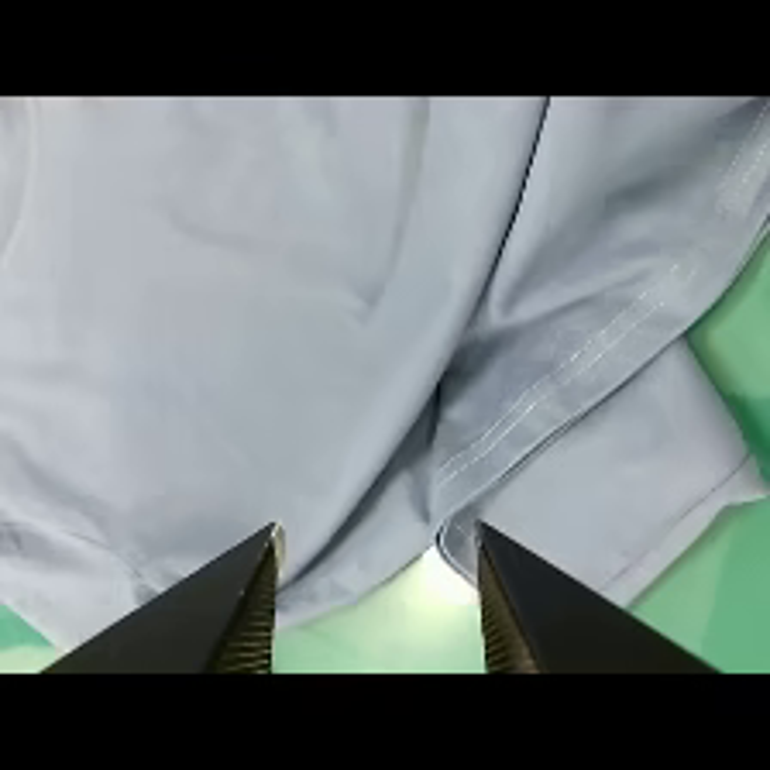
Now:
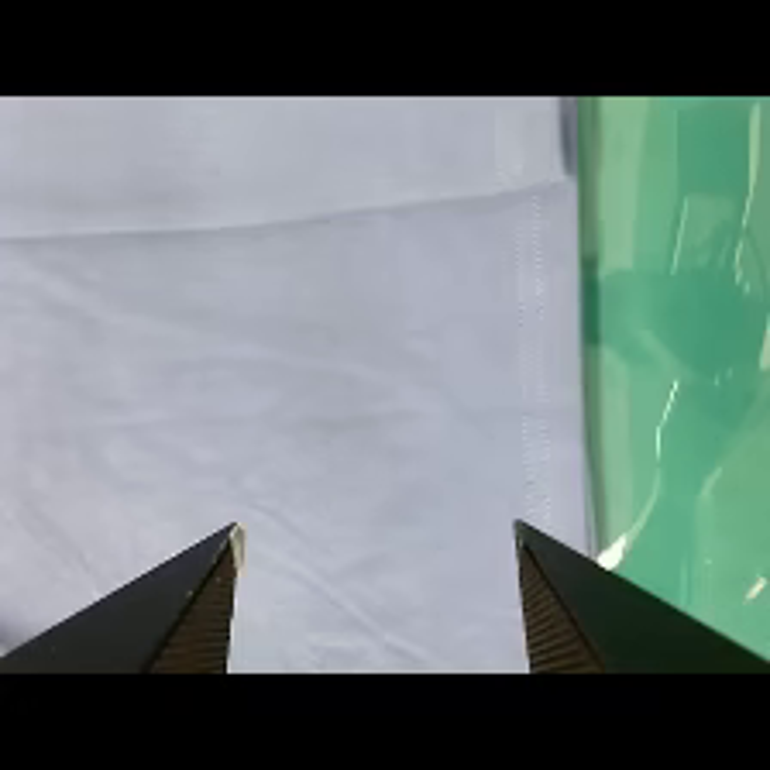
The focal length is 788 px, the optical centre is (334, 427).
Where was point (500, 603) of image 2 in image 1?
out of view
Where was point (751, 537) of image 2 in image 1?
out of view
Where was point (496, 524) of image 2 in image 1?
out of view
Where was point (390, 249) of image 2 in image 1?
out of view
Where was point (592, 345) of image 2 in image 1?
out of view
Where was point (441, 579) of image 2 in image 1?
out of view
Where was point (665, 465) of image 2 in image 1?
out of view
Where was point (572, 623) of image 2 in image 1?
on the gripper
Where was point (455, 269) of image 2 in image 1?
out of view
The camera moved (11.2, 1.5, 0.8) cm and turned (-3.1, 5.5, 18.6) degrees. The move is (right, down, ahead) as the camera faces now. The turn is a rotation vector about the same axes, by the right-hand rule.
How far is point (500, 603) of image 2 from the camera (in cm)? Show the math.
Same point in image 1: out of view, so can't triangulate
Depth ≈ 32.7 cm
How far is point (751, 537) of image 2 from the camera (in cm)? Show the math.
Same point in image 1: out of view, so can't triangulate
Depth ≈ 28.4 cm
